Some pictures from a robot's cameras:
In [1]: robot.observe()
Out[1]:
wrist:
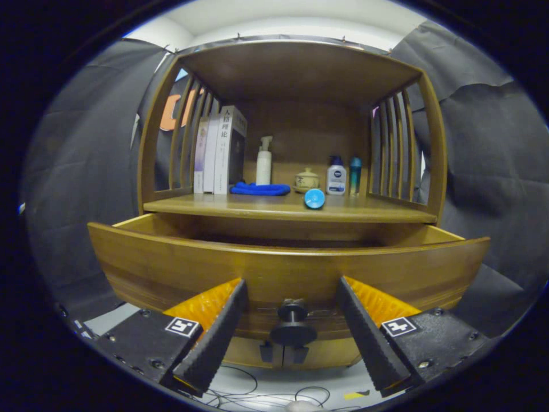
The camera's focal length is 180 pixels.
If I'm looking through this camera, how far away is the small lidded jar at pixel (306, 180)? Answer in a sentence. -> It's about 52 cm away.
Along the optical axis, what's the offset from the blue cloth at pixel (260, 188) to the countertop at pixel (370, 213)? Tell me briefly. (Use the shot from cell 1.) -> Roughly -21 cm.
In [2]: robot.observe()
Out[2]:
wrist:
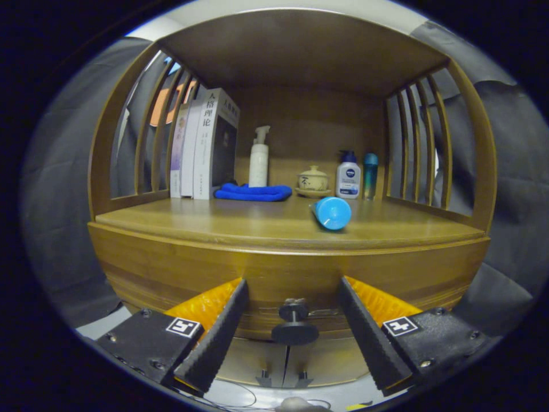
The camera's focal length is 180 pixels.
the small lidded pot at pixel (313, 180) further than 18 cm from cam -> yes
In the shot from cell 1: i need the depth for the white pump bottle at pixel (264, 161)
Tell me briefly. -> Somewhere near 55 cm.
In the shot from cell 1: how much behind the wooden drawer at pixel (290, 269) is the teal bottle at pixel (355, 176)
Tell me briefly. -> Roughly 43 cm farther from the camera.
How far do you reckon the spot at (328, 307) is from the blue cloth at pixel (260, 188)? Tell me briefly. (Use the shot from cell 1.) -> Just about 38 cm.
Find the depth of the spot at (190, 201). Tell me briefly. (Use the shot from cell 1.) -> About 32 cm.
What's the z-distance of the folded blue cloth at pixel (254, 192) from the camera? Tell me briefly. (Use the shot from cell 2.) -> Depth: 36 cm.
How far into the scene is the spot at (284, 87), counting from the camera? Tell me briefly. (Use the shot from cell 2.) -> 44 cm or so.
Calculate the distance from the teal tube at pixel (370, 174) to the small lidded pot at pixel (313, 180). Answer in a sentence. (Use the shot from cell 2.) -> That's roughly 18 cm.
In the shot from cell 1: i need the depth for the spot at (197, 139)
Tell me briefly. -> Roughly 44 cm from the viewpoint.
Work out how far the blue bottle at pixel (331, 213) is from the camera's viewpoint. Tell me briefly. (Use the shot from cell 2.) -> Depth: 16 cm.
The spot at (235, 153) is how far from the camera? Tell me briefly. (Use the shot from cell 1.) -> Estimated at 49 cm.
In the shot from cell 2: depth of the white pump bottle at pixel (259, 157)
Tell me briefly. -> 43 cm from the camera.
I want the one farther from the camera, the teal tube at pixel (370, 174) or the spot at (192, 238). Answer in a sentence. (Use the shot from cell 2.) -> My answer is the teal tube at pixel (370, 174).
